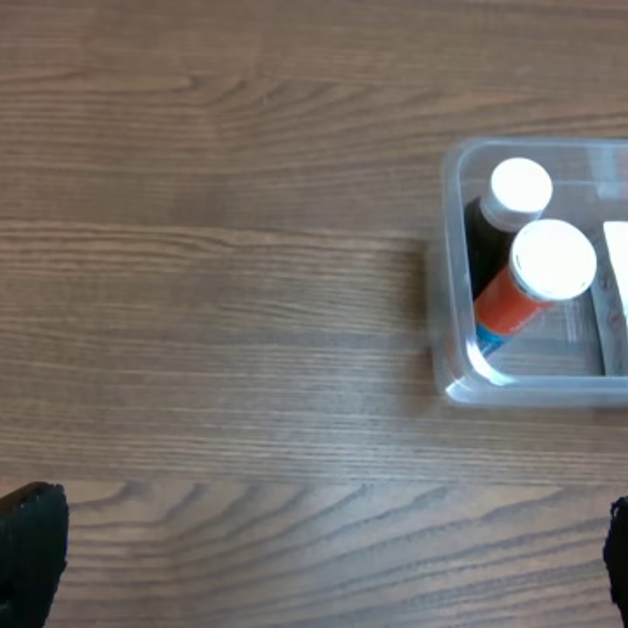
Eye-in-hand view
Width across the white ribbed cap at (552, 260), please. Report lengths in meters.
About 0.034 m.
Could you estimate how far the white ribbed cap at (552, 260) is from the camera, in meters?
Approximately 0.223 m.
